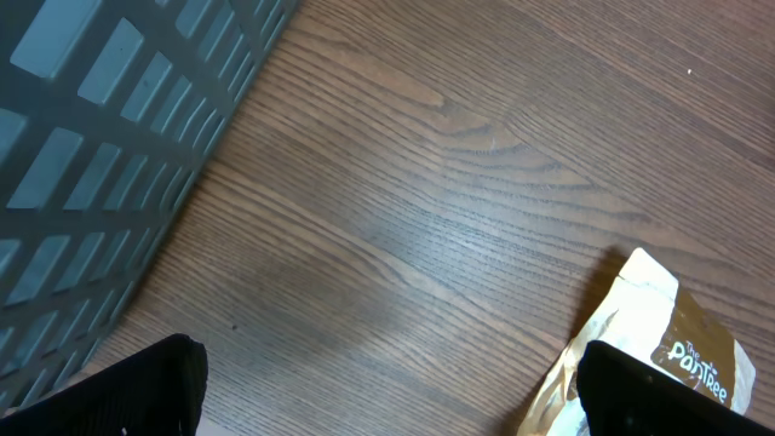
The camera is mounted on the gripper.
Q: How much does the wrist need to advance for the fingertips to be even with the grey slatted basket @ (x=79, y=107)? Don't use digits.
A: Two inches.
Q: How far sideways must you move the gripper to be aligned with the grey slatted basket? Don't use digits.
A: Left four inches.
